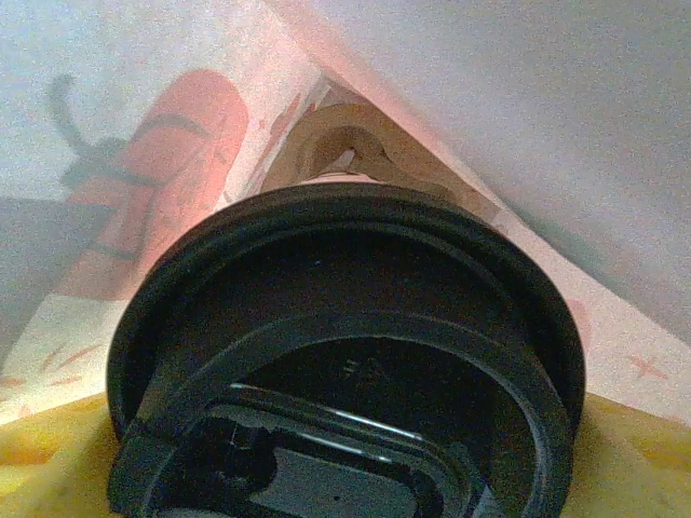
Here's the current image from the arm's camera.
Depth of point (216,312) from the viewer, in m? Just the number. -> 0.069
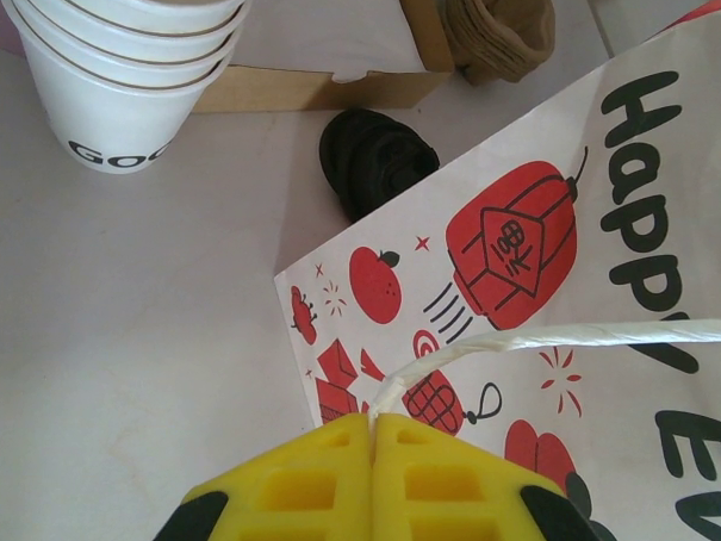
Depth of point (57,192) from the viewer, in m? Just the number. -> 0.259
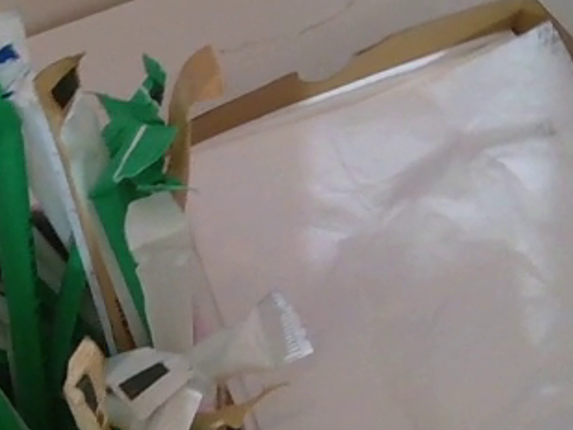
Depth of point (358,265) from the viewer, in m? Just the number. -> 0.348
